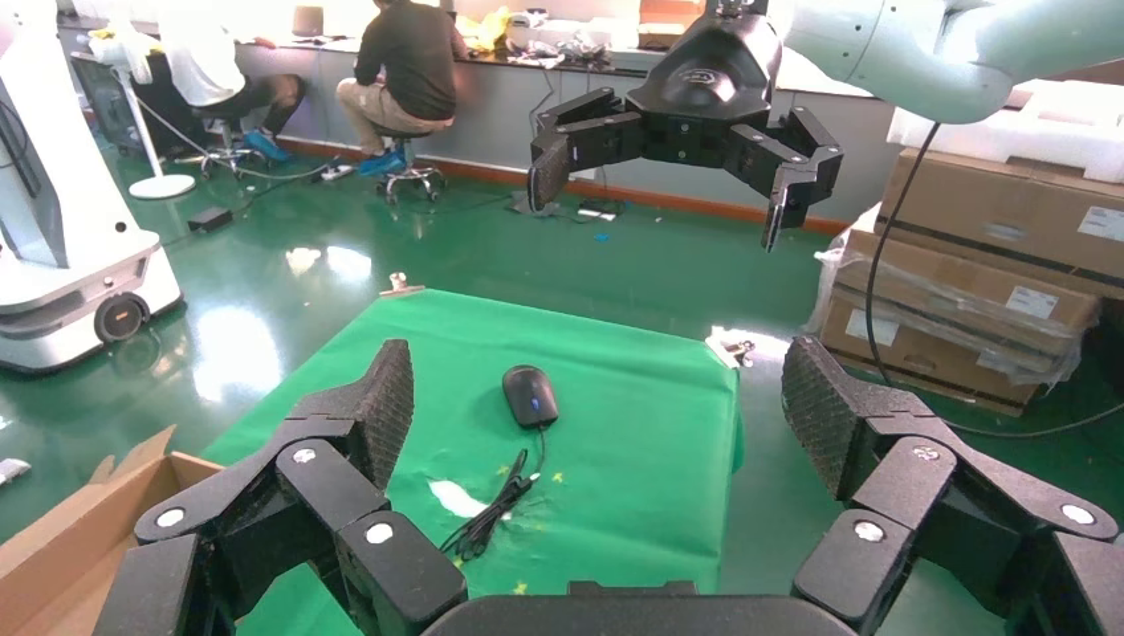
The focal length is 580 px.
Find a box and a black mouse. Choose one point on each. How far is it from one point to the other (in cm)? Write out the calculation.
Box: at (1019, 217), depth: about 153.2 cm
Black mouse: at (528, 390), depth: about 72.8 cm
Difference in the image plane: about 132.2 cm
Depth difference = 153.2 - 72.8 = 80.4 cm
Total distance = sqrt(difference in the image plane^2 + depth difference^2) = sqrt(132.2^2 + 80.4^2) = 154.7 cm
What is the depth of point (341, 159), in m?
3.593
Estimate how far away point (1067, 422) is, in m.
1.755
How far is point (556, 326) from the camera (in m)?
0.905
